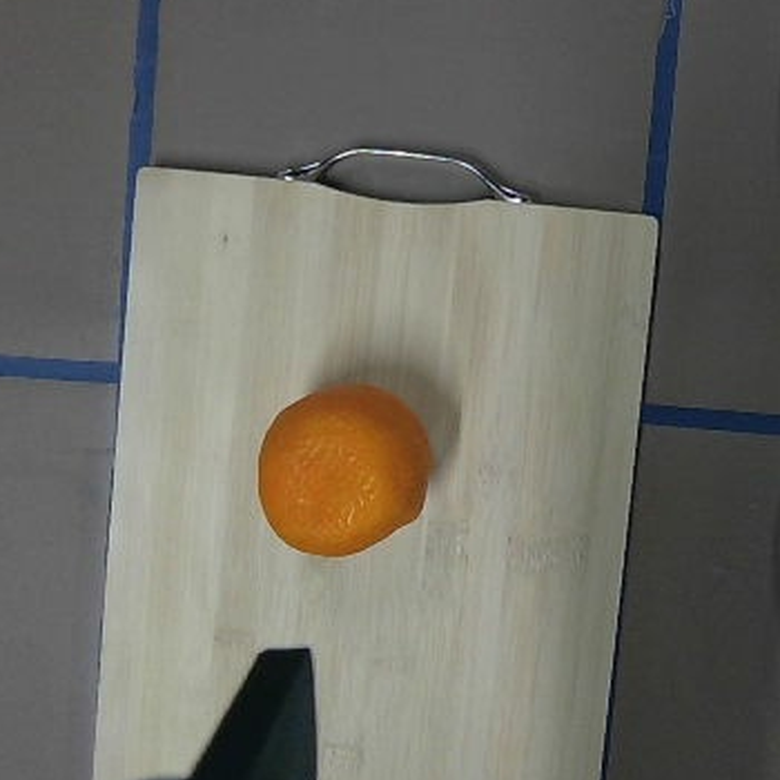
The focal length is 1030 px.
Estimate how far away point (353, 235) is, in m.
0.483
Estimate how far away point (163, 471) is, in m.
0.488
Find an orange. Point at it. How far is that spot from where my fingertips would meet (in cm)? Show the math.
Where the fingertips would meet: at (620, 680), depth ≈ 16.0 cm
Orange: at (344, 460), depth ≈ 41.7 cm
Ahead = object depth - fingertip depth = 41.7 - 16.0 = 25.7 cm
Right of the fingertips ≈ -9.2 cm
Down from the fingertips ≈ 0.3 cm
Straight-line distance = √(ahead² + right² + down²) = √(25.7² + (-9.2)² + 0.3²) = 27.3 cm
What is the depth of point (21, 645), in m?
0.504
